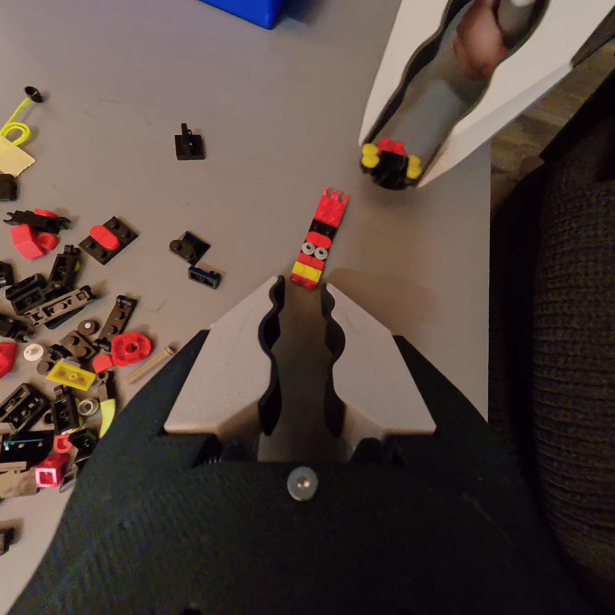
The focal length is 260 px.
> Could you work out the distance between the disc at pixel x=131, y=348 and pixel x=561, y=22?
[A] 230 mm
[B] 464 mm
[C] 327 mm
[A]
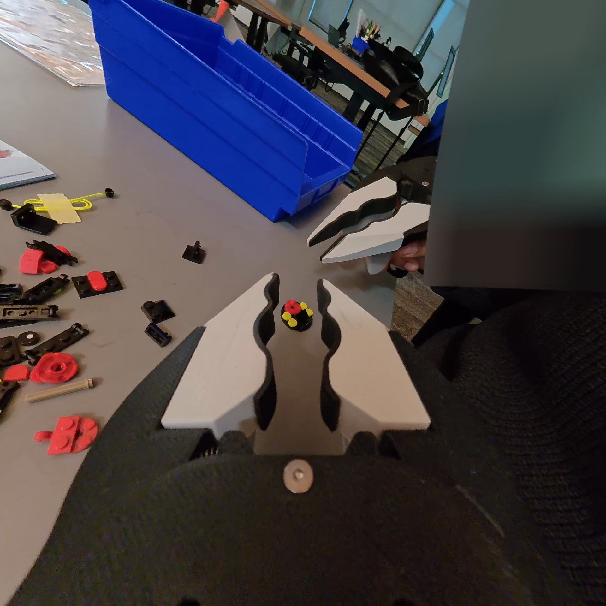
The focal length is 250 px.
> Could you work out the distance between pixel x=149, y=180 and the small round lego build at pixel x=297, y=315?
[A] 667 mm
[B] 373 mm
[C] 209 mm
[C]
